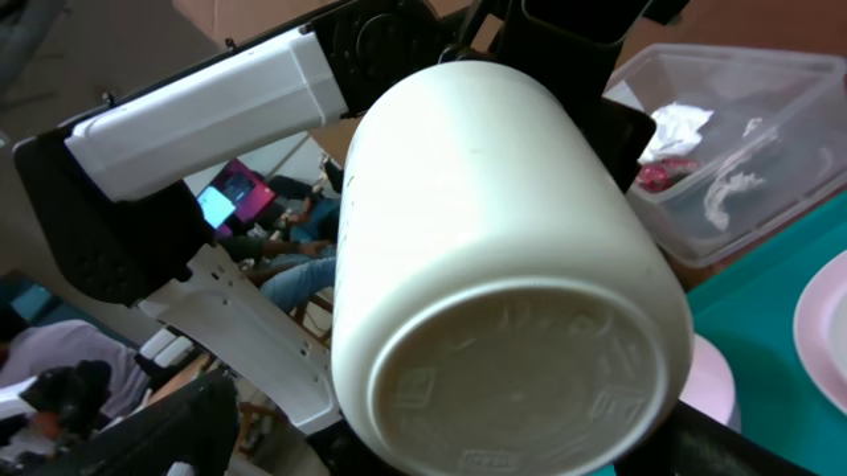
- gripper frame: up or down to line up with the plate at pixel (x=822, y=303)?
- Down.
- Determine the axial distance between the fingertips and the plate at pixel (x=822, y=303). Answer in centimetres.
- Around 19.9 centimetres.
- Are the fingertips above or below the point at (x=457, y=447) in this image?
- Above.
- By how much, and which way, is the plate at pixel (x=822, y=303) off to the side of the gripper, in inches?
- Right by 11.8 inches.
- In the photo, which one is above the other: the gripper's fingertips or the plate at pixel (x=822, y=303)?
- The plate at pixel (x=822, y=303).
